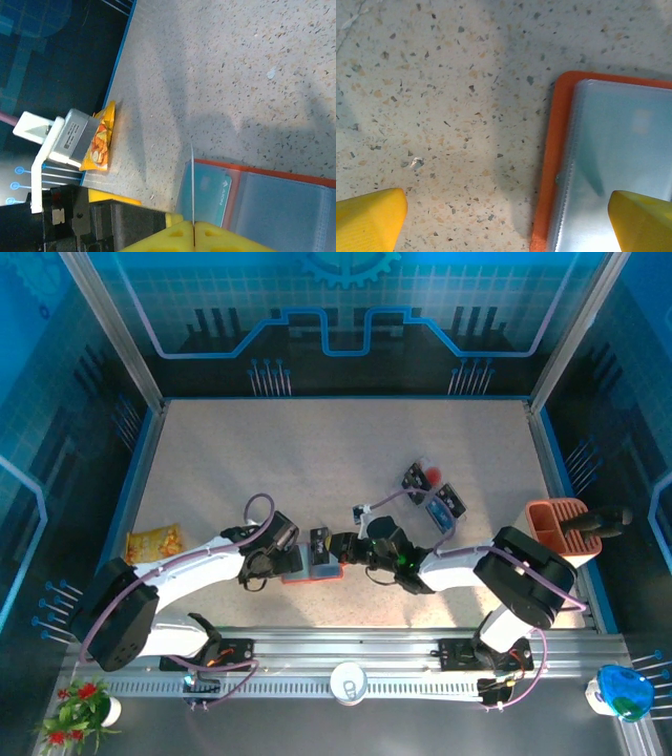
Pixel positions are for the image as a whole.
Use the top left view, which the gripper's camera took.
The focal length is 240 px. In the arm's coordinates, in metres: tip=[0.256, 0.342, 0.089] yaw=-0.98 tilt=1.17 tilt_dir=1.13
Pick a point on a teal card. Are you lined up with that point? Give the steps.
Teal card: at (211, 195)
Spot straight below the gripper: (290, 241)
Offset right in the image ≈ -0.060 m
Offset up in the image ≈ 0.038 m
Image right, in the arm's axes = (cos(yaw), sin(yaw)) = (cos(-0.98), sin(-0.98)) = (0.557, -0.830)
Image up, in the arm's axes = (-sin(yaw), cos(yaw)) = (0.830, 0.557)
Move = offset right · image right + offset up · image up = -0.060 · (0.557, -0.830) + 0.038 · (0.830, 0.557) = (-0.002, 0.071) m
Target = tip + move = (0.256, 0.342) + (-0.002, 0.071) = (0.254, 0.413) m
Distance to move = √((-0.002)² + 0.071²) = 0.071 m
Lined up (within 0.02 m)? 0.071 ≥ 0.02, so no
